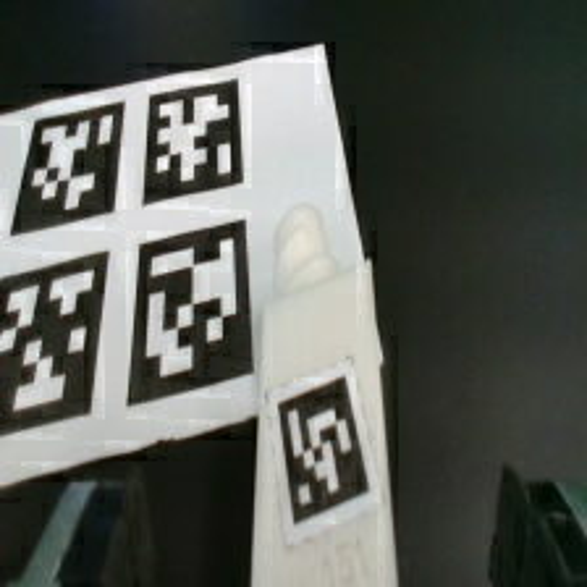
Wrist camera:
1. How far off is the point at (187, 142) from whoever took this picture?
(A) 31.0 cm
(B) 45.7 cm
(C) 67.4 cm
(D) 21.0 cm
D
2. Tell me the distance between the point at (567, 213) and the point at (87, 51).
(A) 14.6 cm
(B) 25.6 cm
B
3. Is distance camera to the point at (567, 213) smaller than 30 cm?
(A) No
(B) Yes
B
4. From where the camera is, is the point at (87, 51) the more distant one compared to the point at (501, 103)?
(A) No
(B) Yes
B
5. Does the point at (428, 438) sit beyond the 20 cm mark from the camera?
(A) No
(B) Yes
A
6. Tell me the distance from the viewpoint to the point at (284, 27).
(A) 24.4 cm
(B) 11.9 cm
A
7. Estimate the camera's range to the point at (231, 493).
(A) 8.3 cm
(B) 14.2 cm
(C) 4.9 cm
B
